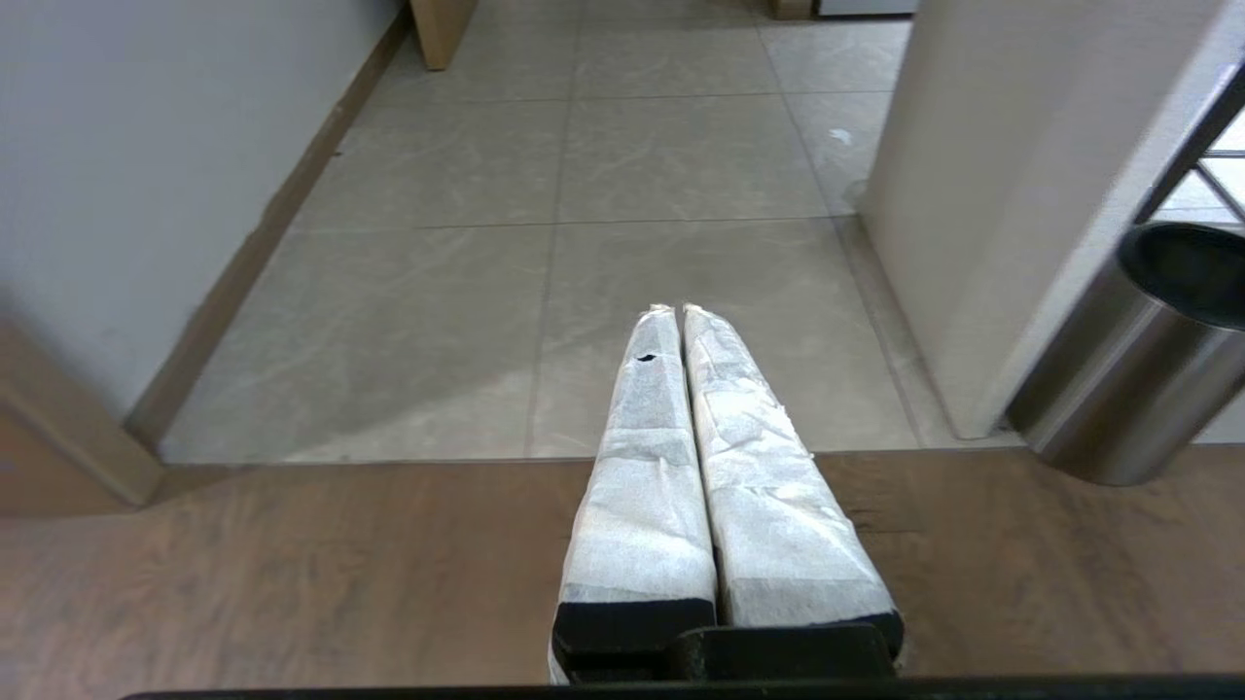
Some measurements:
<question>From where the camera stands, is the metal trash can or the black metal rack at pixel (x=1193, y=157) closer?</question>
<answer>metal trash can</answer>
